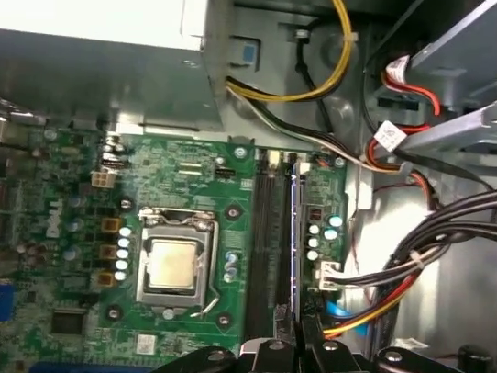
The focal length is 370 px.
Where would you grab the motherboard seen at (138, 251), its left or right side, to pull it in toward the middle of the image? Right
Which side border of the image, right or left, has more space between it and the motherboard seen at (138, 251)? Right
